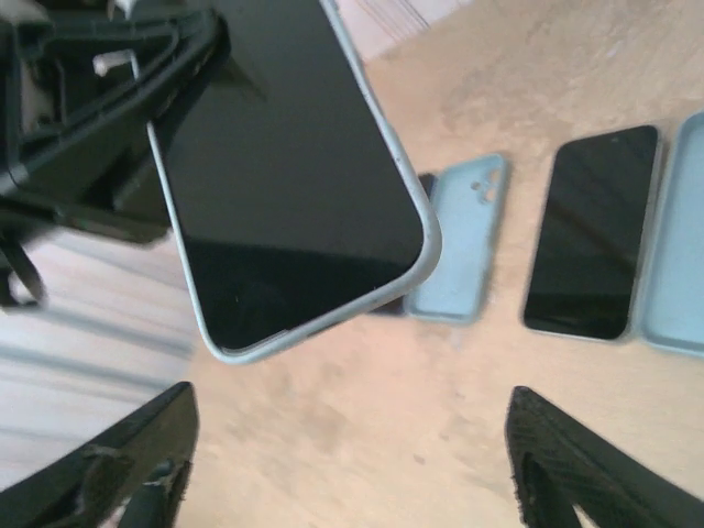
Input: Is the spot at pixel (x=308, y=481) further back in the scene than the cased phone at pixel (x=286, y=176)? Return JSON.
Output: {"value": true}
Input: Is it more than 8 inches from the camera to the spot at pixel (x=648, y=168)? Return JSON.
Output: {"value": true}
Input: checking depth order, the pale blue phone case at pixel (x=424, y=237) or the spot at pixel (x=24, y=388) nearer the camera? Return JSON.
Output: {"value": "pale blue phone case at pixel (x=424, y=237)"}
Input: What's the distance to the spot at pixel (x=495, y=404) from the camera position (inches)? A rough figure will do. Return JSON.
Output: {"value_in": 12}
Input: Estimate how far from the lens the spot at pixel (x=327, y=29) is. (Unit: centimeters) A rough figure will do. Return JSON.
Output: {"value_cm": 12}
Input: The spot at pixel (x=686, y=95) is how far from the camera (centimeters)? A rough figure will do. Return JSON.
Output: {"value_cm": 28}
